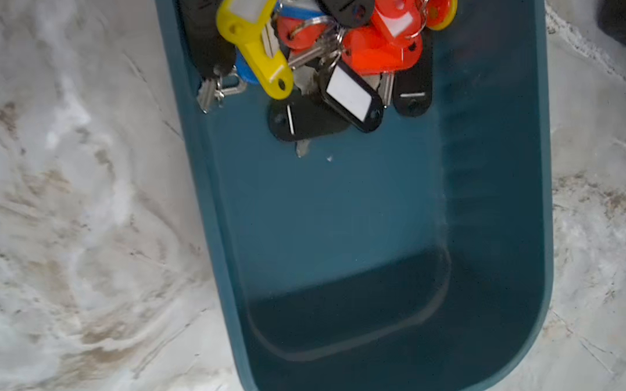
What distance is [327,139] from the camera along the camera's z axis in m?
0.233

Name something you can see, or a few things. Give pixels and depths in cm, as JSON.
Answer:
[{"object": "keys", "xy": [322, 20], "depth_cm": 21.4}]

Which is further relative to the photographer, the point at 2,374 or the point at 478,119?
the point at 478,119

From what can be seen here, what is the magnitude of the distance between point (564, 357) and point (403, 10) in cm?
25.9

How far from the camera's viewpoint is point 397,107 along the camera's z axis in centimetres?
24.2

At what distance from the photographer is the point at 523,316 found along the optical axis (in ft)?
0.711

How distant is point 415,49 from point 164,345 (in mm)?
205

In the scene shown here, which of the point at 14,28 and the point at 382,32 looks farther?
the point at 382,32

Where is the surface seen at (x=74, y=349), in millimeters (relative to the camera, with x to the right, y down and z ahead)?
(-124, 75, 184)

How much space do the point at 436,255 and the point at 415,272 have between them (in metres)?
0.018

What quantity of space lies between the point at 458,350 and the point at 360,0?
0.179m

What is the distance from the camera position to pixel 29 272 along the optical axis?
177mm

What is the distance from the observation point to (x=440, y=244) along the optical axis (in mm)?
259

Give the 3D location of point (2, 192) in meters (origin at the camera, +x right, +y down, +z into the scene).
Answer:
(-0.147, -0.002, 0.173)

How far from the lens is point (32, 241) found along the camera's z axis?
17.7cm

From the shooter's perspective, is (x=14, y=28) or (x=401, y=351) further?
(x=401, y=351)

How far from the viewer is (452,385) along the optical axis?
19.7cm

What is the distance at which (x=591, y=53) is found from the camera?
29.5 cm
